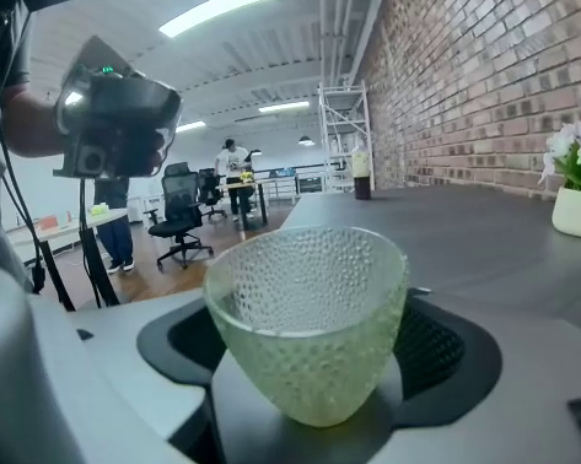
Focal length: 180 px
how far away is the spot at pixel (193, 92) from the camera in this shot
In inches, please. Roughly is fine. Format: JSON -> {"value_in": 125}
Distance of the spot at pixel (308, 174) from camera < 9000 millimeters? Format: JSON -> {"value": true}
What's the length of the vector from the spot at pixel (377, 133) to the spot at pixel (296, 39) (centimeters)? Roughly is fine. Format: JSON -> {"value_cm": 208}
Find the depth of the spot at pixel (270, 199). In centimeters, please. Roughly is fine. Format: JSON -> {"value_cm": 508}
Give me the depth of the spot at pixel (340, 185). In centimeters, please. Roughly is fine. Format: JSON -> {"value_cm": 246}
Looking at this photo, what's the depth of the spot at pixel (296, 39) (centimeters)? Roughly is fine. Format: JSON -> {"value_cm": 193}
